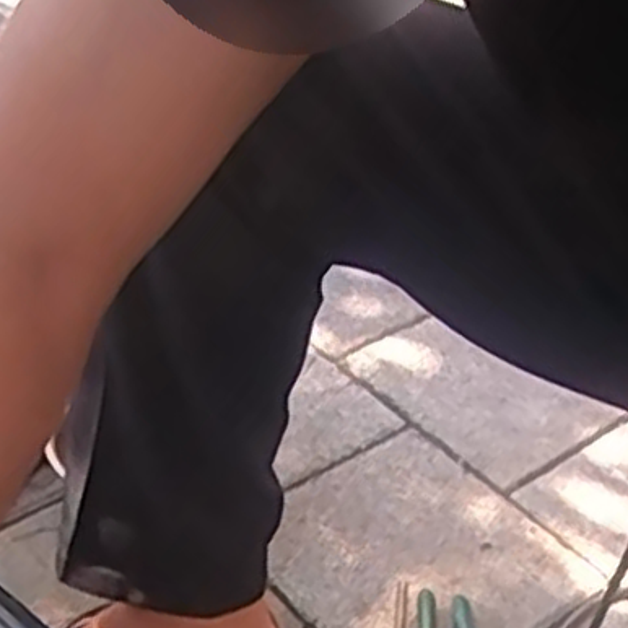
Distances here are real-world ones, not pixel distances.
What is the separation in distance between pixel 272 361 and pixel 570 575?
40.5 centimetres

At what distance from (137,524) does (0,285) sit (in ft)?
1.132

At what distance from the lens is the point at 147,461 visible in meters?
0.650

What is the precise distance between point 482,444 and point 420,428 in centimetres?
6.3

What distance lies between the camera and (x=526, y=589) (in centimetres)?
87.4

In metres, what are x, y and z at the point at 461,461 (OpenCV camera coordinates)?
(0.145, 0.146, 1.005)

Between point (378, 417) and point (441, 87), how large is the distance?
0.555 m

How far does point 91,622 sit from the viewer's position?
2.332 ft

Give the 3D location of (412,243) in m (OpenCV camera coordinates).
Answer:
(0.054, -0.039, 0.573)

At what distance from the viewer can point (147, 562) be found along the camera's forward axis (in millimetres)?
664

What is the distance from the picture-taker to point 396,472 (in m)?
0.978

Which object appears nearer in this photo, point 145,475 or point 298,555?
point 145,475

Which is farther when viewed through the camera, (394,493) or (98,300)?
(394,493)

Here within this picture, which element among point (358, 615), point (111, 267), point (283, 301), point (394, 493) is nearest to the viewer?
point (111, 267)

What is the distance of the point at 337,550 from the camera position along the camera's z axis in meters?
0.891

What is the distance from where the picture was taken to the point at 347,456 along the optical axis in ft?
3.242

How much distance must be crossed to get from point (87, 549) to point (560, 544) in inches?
17.88

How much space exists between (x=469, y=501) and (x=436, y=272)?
43.7 cm

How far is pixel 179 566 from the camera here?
670mm

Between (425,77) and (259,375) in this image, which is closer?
(425,77)

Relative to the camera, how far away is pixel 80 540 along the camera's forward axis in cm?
66.1

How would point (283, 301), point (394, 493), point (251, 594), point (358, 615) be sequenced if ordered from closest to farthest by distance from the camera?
point (283, 301) → point (251, 594) → point (358, 615) → point (394, 493)

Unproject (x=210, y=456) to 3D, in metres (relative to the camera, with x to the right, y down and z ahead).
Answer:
(-0.067, 0.093, 0.653)
